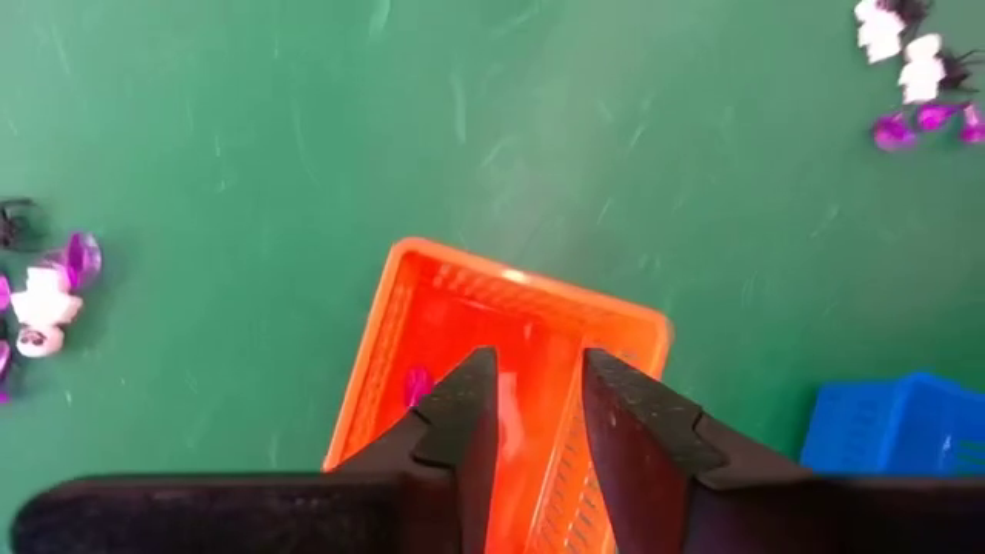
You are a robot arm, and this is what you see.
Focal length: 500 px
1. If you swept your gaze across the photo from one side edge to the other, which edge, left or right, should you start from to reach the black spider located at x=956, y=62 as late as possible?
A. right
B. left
B.
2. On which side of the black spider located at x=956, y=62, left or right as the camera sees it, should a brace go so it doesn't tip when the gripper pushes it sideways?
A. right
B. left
A.
